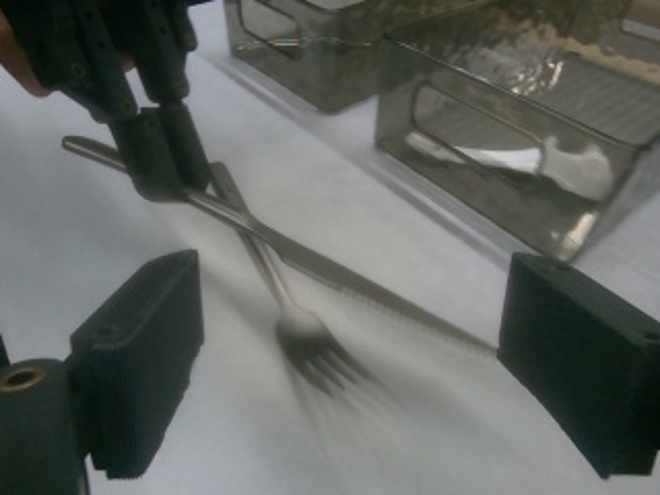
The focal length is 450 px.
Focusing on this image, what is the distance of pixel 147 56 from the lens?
0.19m

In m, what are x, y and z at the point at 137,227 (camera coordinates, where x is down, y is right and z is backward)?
(-0.011, -0.112, -0.254)

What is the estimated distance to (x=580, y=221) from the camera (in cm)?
22.4

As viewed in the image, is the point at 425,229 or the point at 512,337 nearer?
the point at 512,337

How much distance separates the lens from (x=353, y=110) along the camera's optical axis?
1.151 ft

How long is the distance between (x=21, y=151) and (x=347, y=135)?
0.23 m

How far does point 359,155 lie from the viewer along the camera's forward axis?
310 millimetres

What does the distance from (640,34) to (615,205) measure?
0.845ft

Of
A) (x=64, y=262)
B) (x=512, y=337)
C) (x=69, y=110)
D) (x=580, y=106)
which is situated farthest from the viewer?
(x=580, y=106)

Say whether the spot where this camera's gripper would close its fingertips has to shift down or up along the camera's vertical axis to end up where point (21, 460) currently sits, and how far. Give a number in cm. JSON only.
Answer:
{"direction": "down", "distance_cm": 1.7}

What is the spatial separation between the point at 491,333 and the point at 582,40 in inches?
13.47

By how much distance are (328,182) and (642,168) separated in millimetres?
165

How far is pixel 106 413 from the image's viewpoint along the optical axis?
2.57 inches

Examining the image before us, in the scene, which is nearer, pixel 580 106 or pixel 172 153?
pixel 172 153

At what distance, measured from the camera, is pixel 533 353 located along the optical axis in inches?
3.59

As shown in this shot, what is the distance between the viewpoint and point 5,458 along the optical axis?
4.8 centimetres

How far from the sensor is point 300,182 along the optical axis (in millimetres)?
288

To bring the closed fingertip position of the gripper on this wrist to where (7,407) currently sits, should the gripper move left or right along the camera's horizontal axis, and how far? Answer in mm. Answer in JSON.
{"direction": "left", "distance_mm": 45}

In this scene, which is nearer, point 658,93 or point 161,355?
point 161,355

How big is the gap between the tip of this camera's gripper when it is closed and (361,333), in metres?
0.11

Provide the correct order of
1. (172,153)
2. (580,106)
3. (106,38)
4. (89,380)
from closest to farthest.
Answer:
1. (89,380)
2. (106,38)
3. (172,153)
4. (580,106)

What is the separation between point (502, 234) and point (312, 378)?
142 mm

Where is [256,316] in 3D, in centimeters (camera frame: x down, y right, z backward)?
(3.3, -3.6, -21.6)

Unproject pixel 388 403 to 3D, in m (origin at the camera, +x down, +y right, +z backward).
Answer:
(0.065, 0.024, -0.189)

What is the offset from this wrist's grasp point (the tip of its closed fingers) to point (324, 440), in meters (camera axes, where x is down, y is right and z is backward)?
(0.070, -0.006, -0.064)

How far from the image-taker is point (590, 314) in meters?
0.08
